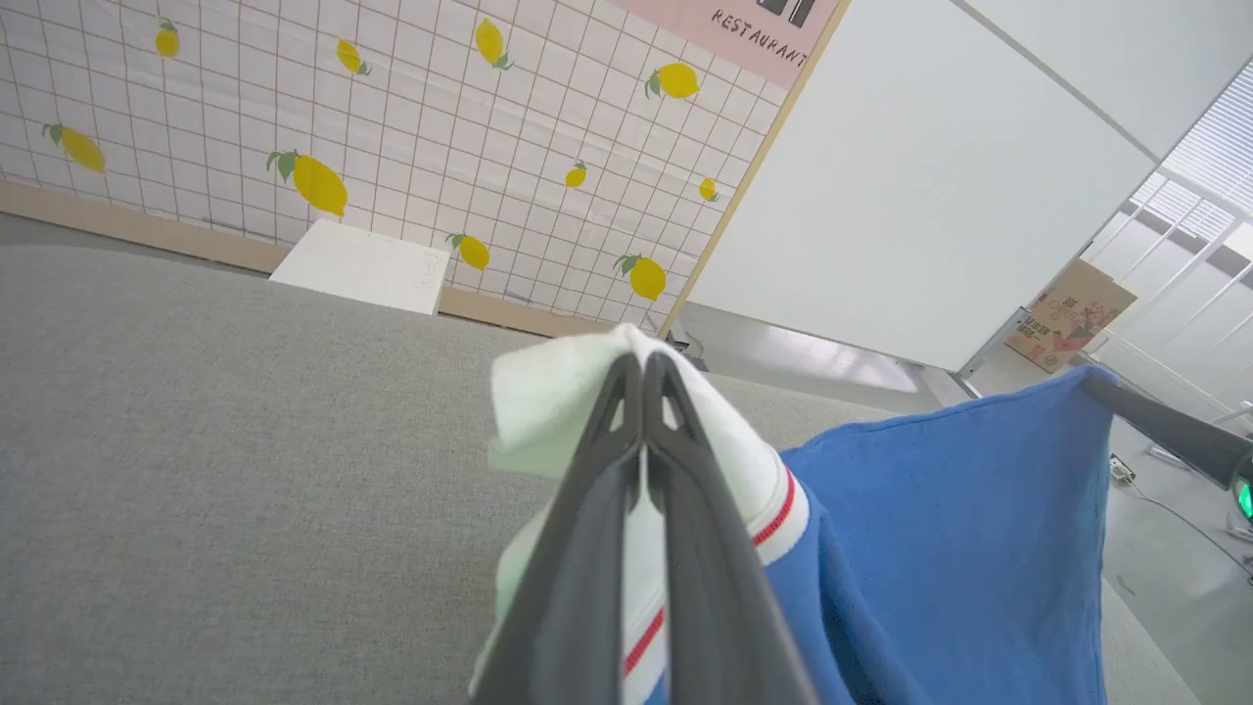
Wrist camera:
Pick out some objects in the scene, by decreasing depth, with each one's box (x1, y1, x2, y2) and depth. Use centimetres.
1. cardboard box: [1006, 259, 1136, 373]; 226.5 cm
2. white board: [690, 0, 1154, 371]; 113.2 cm
3. white board: [270, 219, 449, 314]; 74.5 cm

